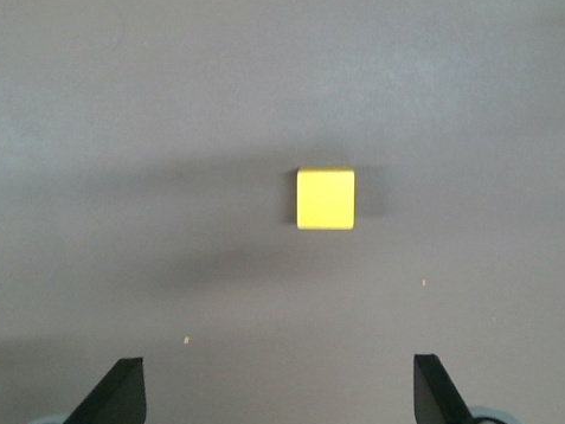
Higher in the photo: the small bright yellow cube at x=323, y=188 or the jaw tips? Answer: the small bright yellow cube at x=323, y=188
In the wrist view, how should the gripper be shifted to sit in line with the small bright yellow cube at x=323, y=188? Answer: 1.0 inches to the right, then 1.6 inches up
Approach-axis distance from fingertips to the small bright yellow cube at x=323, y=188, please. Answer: 9.3 inches
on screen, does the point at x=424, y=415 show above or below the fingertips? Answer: below
